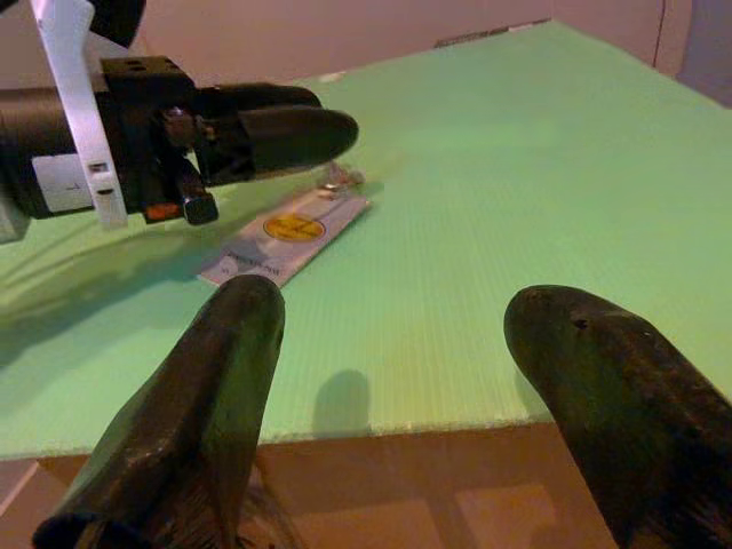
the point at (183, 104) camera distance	18.8 centimeters.
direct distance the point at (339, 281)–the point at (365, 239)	3.2 centimeters.
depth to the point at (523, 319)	9.8 centimeters.
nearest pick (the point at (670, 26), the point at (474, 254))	The point at (474, 254).
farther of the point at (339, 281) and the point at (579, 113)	The point at (579, 113).
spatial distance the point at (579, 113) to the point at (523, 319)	24.1 centimeters.
